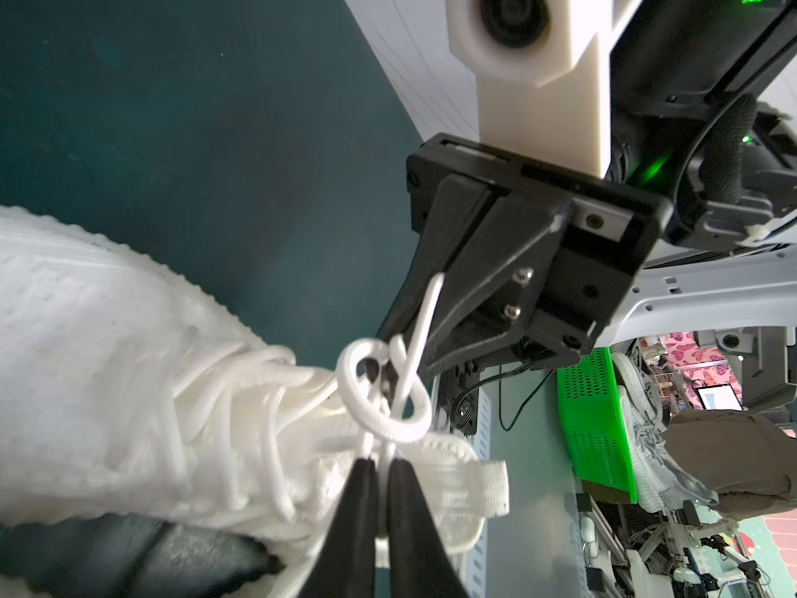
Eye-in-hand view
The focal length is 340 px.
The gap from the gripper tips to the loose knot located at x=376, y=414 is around 2.0 centimeters.
